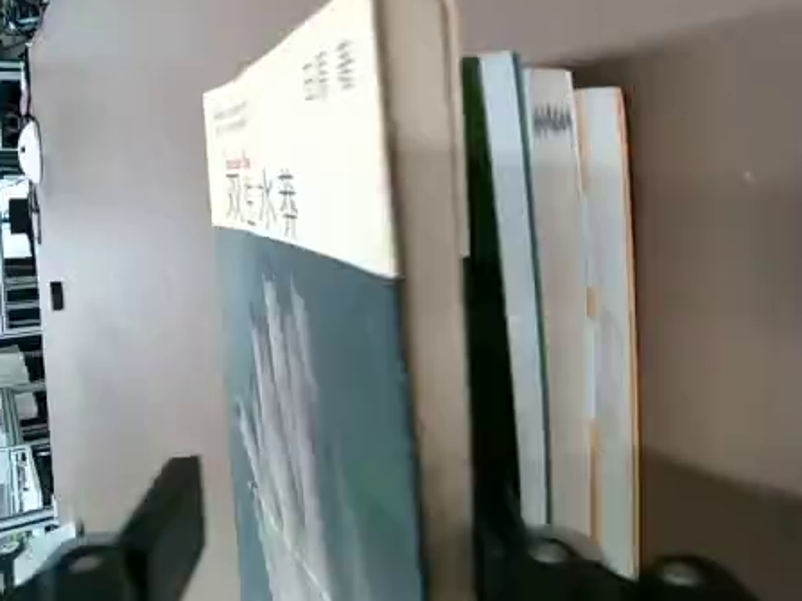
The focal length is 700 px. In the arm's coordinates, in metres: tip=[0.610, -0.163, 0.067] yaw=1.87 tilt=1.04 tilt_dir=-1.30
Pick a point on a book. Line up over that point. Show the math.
Book: pixel (334, 140)
Spot straight below the gripper: (341, 475)
Offset right in the image ≈ 0.013 m
Offset up in the image ≈ 0.075 m
Image right, in the arm's axes = (cos(yaw), sin(yaw)) = (cos(1.87), sin(1.87)) = (-0.295, 0.956)
Image up, in the arm's axes = (-sin(yaw), cos(yaw)) = (-0.956, -0.295)
Move = offset right × image right + offset up × image up = 0.013 × (-0.295, 0.956) + 0.075 × (-0.956, -0.295) = (-0.076, -0.010) m
Target = tip + move = (0.610, -0.163) + (-0.076, -0.010) = (0.534, -0.173) m
Length of the move = √((-0.076)² + (-0.010)²) = 0.077 m
Lined up to begin with (within 0.02 m)? 0.077 ≥ 0.02, so no
